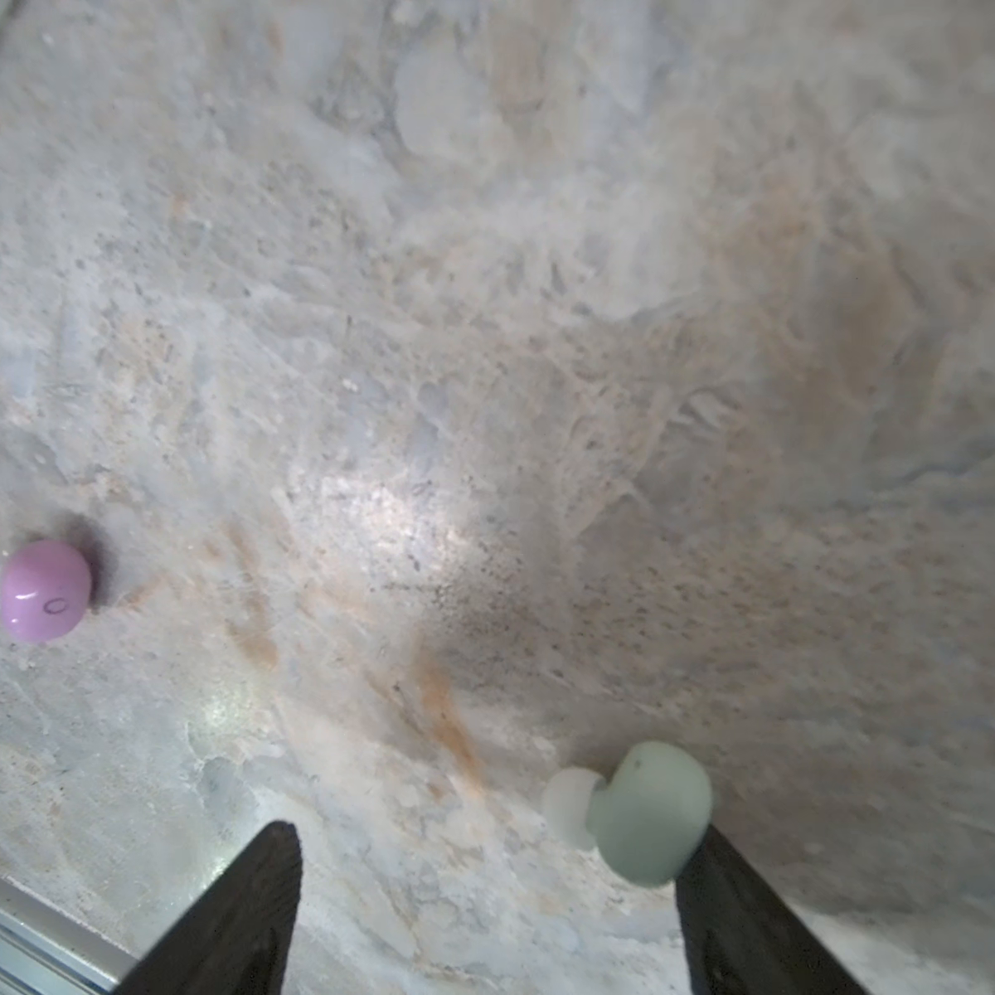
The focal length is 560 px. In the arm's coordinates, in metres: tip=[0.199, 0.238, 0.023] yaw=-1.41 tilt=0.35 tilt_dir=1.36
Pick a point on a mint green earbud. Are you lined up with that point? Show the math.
Mint green earbud: at (650, 815)
Spot straight below the gripper: (506, 790)
Gap right in the image ≈ 0.026 m
Gap up in the image ≈ 0.012 m (measured parallel to the ground, though from here the point appears below the landing spot)
Image right, in the arm's axes = (cos(yaw), sin(yaw)) = (cos(-1.41), sin(-1.41)) = (0.160, -0.987)
Image up, in the arm's axes = (-sin(yaw), cos(yaw)) = (0.987, 0.160)
Move = gap right * image right + gap up * image up = 0.026 * (0.160, -0.987) + 0.012 * (0.987, 0.160) = (0.016, -0.024) m
New position = tip + move = (0.199, 0.238) + (0.016, -0.024) = (0.215, 0.214) m
Length of the move = sqrt(0.016^2 + (-0.024)^2) = 0.029 m
Lined up (within 0.02 m)? 0.029 >= 0.02, so no
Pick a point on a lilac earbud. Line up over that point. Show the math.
Lilac earbud: at (46, 589)
Spot straight below the gripper: (506, 790)
Gap right in the image ≈ -0.093 m
Gap up in the image ≈ 0.030 m
Image right, in the arm's axes = (cos(yaw), sin(yaw)) = (cos(-1.41), sin(-1.41)) = (0.160, -0.987)
Image up, in the arm's axes = (-sin(yaw), cos(yaw)) = (0.987, 0.160)
Move = gap right * image right + gap up * image up = -0.093 * (0.160, -0.987) + 0.030 * (0.987, 0.160) = (0.015, 0.097) m
New position = tip + move = (0.199, 0.238) + (0.015, 0.097) = (0.214, 0.335) m
Length of the move = sqrt(0.015^2 + 0.097^2) = 0.098 m
Lined up before moving (within 0.02 m)? 0.098 >= 0.02, so no
